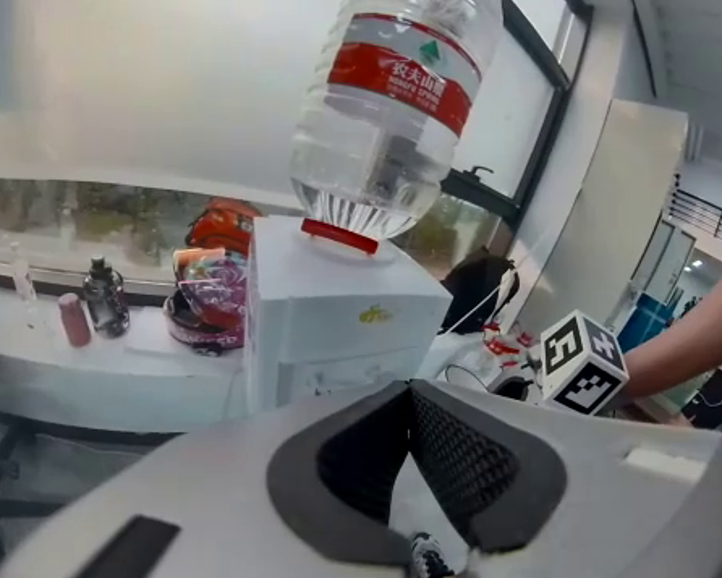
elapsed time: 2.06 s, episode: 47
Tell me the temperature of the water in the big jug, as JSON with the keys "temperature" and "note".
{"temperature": null, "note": "can't be told from a photo"}

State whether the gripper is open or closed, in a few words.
Partly open, tips apart

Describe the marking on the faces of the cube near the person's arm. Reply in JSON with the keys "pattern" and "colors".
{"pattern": "square fiducial-style markers", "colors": ["black", "white"]}

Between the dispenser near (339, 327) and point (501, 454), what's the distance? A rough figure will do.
27 centimetres

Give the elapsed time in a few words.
2.06 s

